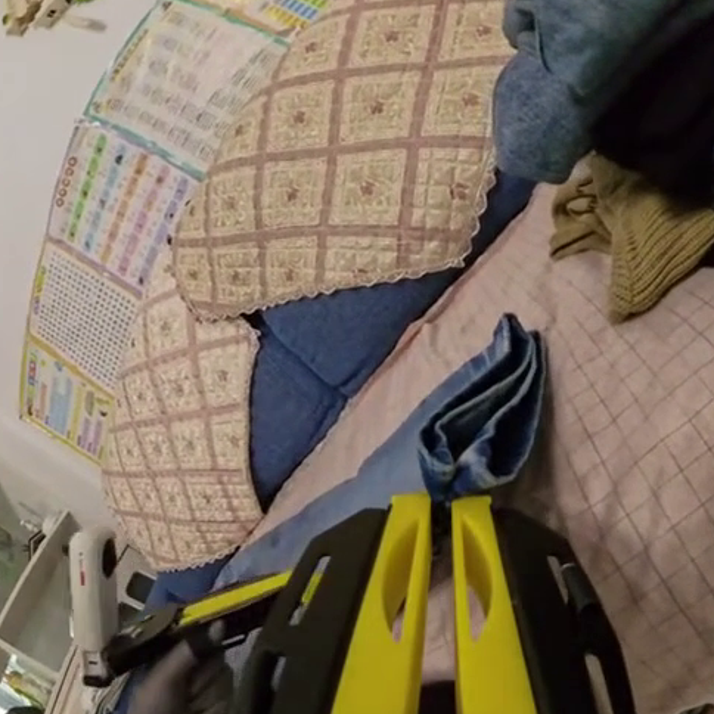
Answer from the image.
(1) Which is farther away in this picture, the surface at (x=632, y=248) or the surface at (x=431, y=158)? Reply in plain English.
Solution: Out of the surface at (x=632, y=248) and the surface at (x=431, y=158), the one further from the camera is the surface at (x=431, y=158).
